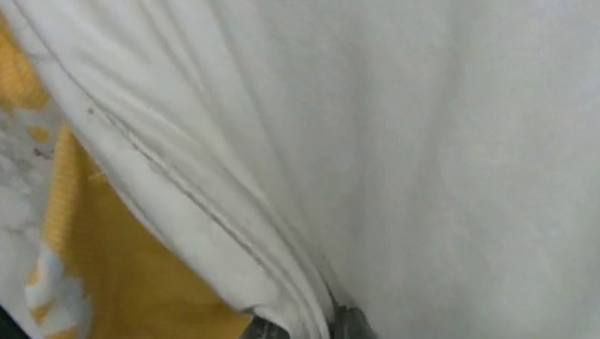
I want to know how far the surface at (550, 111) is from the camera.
153 mm
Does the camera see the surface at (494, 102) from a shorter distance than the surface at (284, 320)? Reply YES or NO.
NO
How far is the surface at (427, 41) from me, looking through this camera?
157 mm
